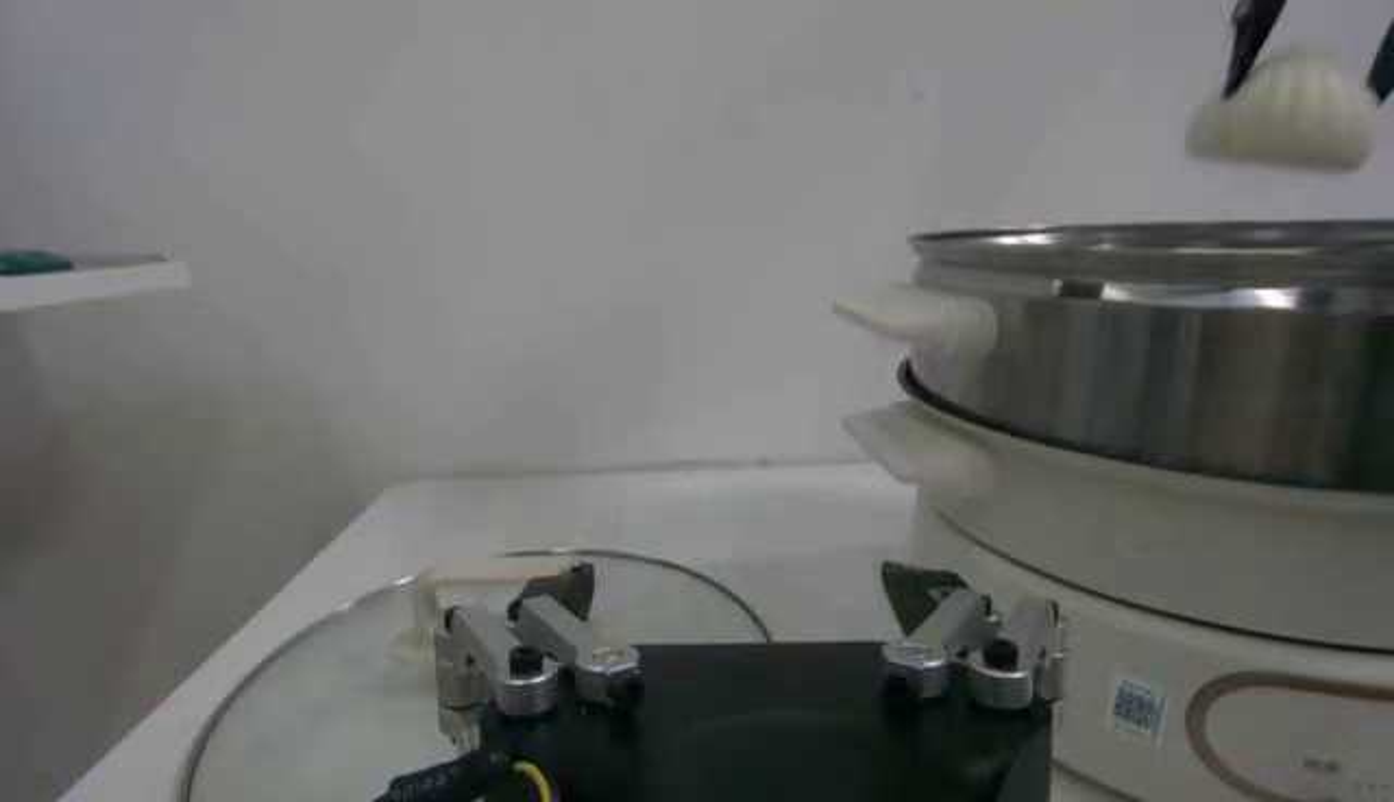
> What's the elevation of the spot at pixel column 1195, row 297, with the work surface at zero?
20.8 cm
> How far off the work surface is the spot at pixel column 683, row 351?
10.8 cm
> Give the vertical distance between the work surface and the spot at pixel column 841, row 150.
27.5 cm
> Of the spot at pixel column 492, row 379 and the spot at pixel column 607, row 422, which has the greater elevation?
The spot at pixel column 492, row 379
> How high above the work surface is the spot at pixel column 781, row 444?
1.6 cm
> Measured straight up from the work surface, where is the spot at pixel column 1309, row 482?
15.3 cm
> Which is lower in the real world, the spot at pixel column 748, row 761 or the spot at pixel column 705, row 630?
The spot at pixel column 705, row 630
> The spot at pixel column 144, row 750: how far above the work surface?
0.0 cm
